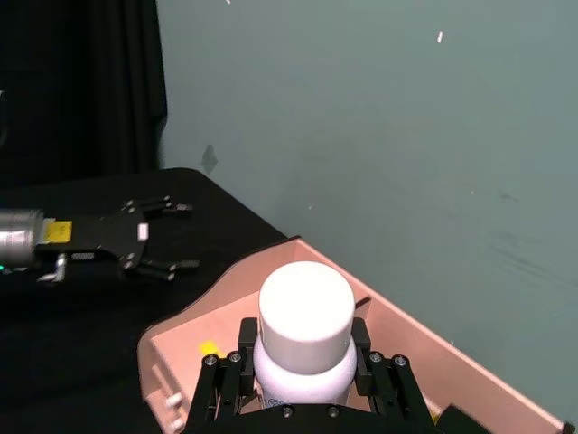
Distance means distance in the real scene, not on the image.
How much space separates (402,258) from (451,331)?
0.112 metres

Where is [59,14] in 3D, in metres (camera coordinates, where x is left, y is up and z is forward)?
(0.501, 0.446, 0.777)

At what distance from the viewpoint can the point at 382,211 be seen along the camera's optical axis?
50.2 cm

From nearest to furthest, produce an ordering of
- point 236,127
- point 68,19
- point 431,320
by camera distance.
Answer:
point 431,320 < point 236,127 < point 68,19

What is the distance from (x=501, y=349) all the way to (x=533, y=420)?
0.615 feet

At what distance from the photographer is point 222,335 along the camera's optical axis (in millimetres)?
332

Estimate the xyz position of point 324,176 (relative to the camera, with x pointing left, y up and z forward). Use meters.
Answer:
(-0.061, 0.065, 0.572)

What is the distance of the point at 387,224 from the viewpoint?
0.501 m

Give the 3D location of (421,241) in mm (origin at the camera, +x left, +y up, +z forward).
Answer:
(-177, -32, 467)

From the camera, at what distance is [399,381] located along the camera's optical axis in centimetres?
13.0

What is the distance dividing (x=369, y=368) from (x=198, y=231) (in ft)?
1.773

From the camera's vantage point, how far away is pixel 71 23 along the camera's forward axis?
80.2 cm

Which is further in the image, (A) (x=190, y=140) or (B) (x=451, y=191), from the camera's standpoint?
(A) (x=190, y=140)

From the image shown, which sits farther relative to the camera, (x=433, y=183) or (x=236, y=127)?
(x=236, y=127)

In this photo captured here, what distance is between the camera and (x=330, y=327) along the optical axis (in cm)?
11.7

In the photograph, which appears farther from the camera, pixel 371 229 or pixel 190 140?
pixel 190 140

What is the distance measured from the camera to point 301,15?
0.532 metres

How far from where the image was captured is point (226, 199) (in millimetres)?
770

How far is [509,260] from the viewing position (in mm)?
389

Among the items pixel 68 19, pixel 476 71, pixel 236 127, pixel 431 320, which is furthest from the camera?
pixel 68 19

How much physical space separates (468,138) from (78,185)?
72.1 cm

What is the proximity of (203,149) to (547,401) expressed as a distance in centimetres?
76.5

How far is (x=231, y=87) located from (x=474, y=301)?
0.568m
